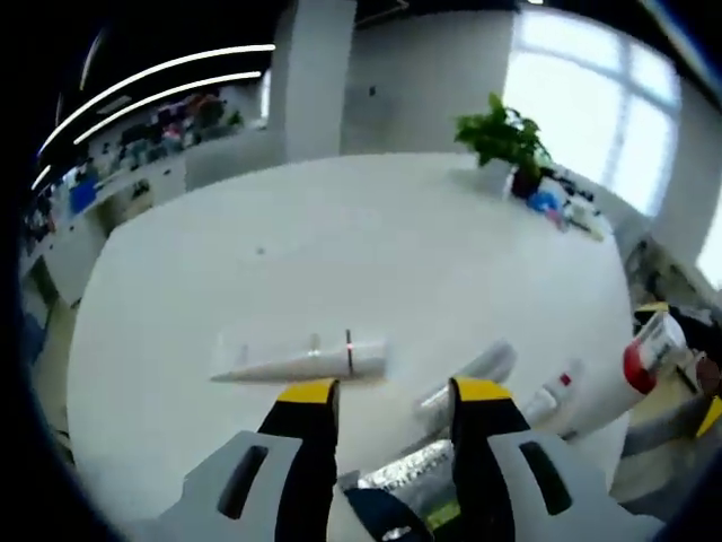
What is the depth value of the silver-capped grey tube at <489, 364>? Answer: 20.6cm
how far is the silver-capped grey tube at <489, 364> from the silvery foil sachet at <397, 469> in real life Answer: 12.8cm
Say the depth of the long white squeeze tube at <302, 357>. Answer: 22.4cm
